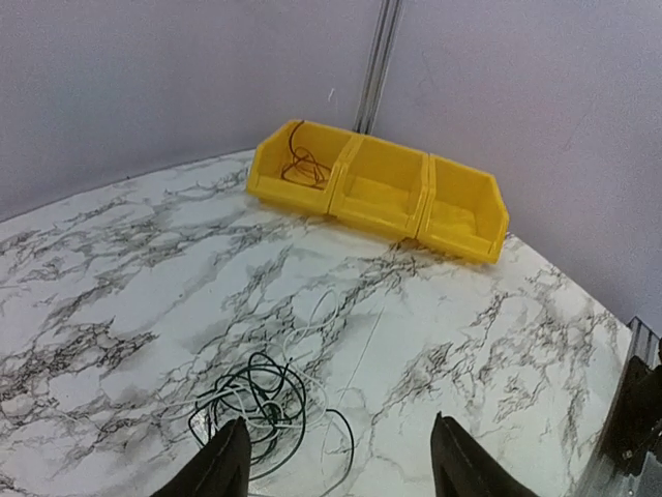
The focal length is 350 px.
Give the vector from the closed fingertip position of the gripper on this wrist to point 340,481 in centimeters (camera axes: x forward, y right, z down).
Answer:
(14.4, 0.2, 12.5)

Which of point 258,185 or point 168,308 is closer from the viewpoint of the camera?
point 168,308

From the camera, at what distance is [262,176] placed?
468 mm

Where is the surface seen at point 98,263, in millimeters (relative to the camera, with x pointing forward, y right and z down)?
(354, -288, 10)

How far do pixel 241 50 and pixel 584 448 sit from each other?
749mm

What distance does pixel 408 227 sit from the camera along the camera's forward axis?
0.450 metres

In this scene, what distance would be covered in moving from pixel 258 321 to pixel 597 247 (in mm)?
558

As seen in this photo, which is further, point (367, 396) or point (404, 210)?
point (404, 210)

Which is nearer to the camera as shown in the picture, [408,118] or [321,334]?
[321,334]

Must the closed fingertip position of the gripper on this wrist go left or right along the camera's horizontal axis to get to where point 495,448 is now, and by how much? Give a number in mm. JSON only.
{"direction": "right", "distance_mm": 148}

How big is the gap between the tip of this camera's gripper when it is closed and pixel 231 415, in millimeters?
209

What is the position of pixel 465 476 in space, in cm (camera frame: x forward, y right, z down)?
(6.4, 2.9, 4.9)

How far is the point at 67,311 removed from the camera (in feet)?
0.971

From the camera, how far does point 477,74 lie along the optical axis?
1.849 feet

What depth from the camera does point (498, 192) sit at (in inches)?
19.66

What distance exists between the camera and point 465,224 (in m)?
0.554

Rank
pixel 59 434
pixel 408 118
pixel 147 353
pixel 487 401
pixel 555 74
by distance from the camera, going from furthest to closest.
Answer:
pixel 408 118
pixel 555 74
pixel 487 401
pixel 147 353
pixel 59 434

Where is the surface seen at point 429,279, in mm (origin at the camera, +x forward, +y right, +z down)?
(436, 118, 30)

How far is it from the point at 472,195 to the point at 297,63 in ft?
1.345

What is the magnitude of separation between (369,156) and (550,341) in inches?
15.72

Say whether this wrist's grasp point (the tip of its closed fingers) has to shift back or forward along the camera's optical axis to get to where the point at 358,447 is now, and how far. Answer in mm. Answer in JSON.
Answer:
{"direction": "forward", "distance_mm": 169}

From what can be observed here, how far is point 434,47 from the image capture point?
1.995 feet

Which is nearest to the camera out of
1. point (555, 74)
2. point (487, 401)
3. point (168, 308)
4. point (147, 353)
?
point (147, 353)

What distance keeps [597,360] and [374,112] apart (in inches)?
27.22

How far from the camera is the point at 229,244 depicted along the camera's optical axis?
42.0cm

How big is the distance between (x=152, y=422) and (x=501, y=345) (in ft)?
1.216

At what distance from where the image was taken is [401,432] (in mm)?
277
